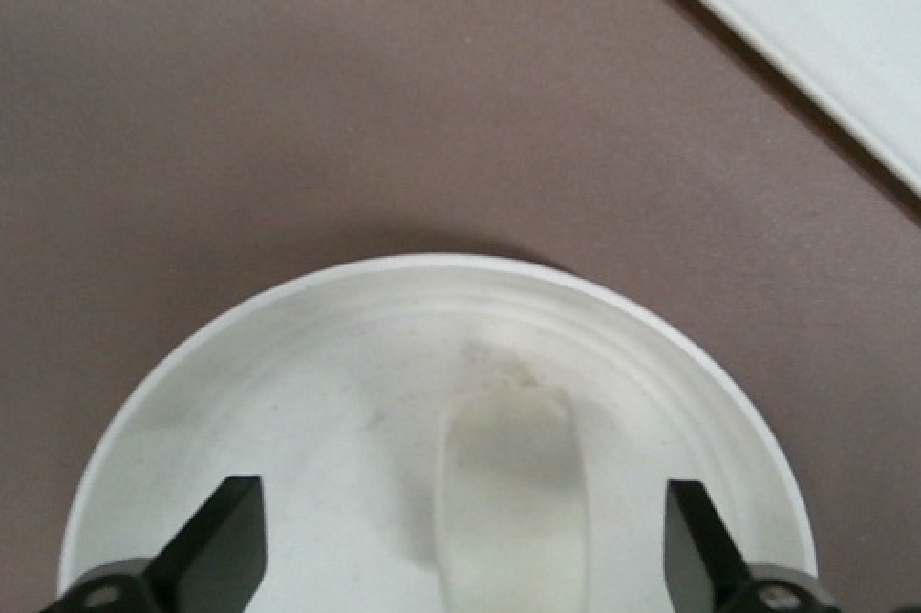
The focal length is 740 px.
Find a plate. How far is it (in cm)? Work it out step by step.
Pixel: (320, 384)
Opposite edges: (85, 476), (792, 476)
Size in pixels = 792 - 85 = 707 px
Physical size ≈ 17.6 cm
Depth = focal length · physical size / size in pixels = 740 · 17.6 / 707 = 18.4 cm
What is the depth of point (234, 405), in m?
0.20
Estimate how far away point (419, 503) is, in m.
0.21
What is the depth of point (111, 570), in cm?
16.2
